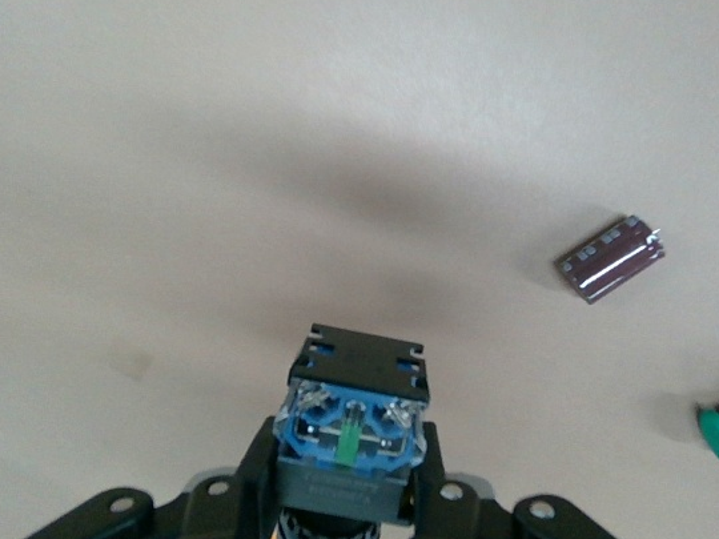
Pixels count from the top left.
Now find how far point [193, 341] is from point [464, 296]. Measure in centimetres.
roughly 18.2 cm

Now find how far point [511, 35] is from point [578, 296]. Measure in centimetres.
roughly 16.0 cm

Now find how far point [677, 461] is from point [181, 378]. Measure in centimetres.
roughly 34.1 cm

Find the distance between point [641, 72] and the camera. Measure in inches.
I'd estimate 10.9 in.

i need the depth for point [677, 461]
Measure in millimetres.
Maybe 337 mm.

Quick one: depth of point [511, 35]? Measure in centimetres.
It's about 28.0 cm away.

